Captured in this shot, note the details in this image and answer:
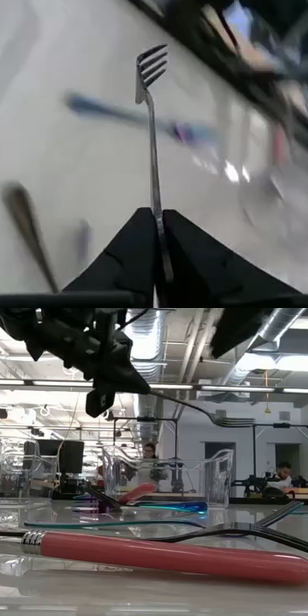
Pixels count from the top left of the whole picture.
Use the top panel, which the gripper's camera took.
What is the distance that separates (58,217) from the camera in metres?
0.292

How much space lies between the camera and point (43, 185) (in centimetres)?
29.4

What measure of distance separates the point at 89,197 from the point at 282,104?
0.458 meters

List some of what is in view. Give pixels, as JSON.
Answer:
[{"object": "slim dark fork", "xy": [150, 151]}]

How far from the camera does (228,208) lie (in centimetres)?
49.1

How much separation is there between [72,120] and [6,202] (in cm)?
11.6

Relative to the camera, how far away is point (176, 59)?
21.72 inches

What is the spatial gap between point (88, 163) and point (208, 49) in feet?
1.074

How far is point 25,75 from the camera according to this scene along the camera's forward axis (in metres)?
0.327

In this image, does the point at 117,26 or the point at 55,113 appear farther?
the point at 117,26

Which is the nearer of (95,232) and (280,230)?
(95,232)

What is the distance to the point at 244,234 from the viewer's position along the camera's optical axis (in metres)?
0.490

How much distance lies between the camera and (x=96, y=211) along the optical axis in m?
0.326

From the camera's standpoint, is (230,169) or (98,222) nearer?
(98,222)

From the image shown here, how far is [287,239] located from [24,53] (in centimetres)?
46.6

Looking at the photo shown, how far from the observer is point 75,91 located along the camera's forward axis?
14.52 inches

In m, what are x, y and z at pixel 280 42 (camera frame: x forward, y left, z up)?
(0.523, -0.182, 0.161)

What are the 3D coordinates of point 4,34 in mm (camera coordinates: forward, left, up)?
(329, 145, 116)
